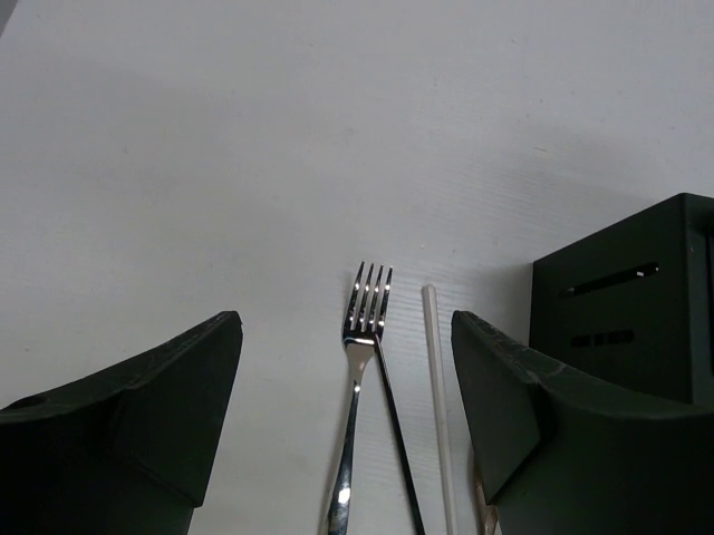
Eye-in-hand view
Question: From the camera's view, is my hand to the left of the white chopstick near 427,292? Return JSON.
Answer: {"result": true}

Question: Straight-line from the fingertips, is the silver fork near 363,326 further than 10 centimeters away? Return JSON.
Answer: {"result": true}

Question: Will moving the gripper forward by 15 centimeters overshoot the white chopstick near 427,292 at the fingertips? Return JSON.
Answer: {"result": true}

